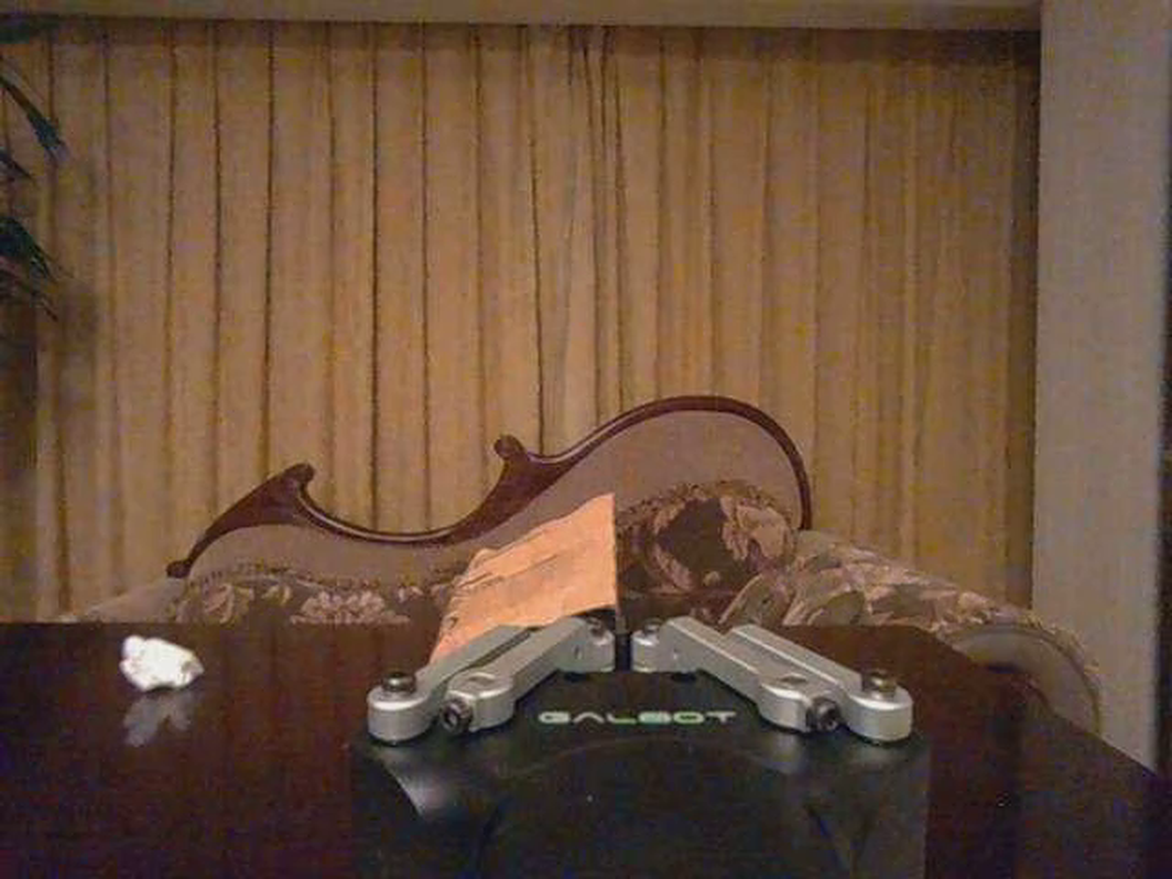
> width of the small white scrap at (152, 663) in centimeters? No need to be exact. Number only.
4
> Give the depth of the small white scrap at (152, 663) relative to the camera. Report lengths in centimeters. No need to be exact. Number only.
55
